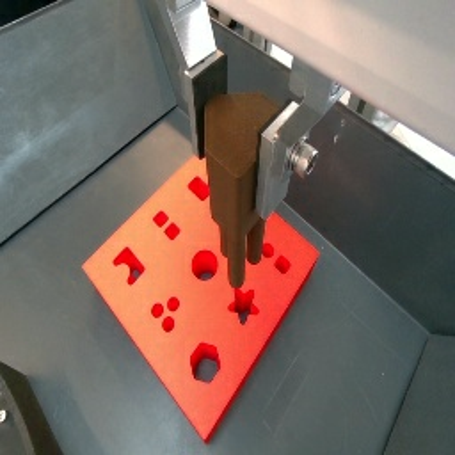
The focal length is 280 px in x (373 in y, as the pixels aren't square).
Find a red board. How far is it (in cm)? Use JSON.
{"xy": [169, 267], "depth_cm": 36.9}
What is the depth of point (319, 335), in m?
0.381
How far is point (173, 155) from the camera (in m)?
0.527
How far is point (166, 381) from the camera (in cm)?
30.7
